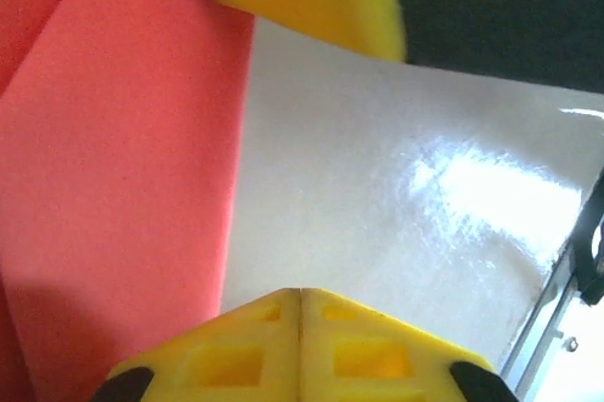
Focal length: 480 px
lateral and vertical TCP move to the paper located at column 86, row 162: left 34 mm and up 35 mm
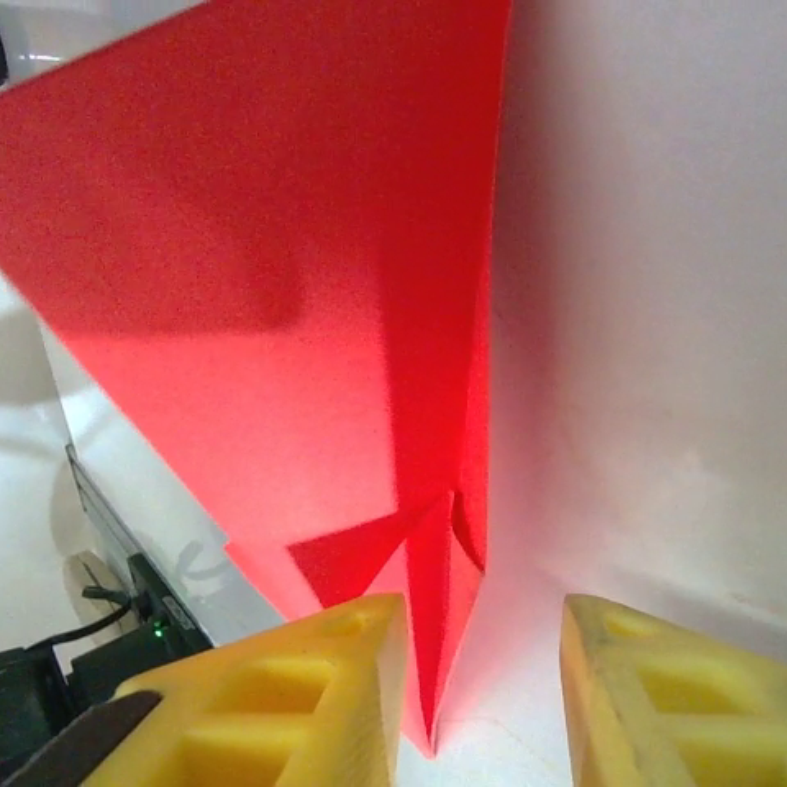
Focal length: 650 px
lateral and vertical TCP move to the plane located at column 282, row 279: left 33 mm and up 42 mm
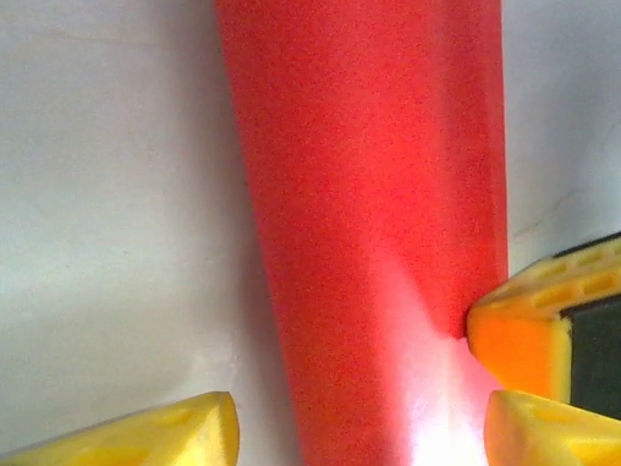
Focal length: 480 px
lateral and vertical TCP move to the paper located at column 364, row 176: right 1 mm and up 38 mm
